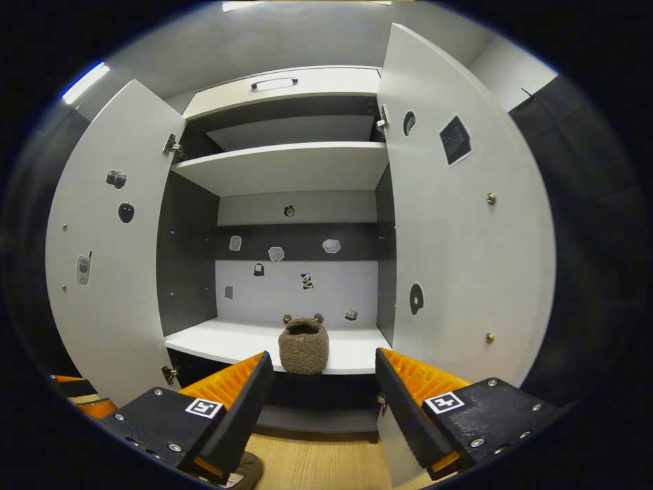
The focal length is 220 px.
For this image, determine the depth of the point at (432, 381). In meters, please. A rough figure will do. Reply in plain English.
From where the picture was taken, the point at (432, 381) is about 0.08 m away.
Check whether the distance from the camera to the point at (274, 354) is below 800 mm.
yes
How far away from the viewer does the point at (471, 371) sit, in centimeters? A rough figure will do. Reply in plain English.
Seen from the camera, the point at (471, 371) lies at a depth of 10 cm.
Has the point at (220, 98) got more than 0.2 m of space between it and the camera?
yes
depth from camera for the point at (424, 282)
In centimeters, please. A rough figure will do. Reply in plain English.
The distance between the lens and the point at (424, 282) is 22 cm.
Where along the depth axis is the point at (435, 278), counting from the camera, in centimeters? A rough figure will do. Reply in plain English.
The z-distance from the camera to the point at (435, 278) is 19 cm.
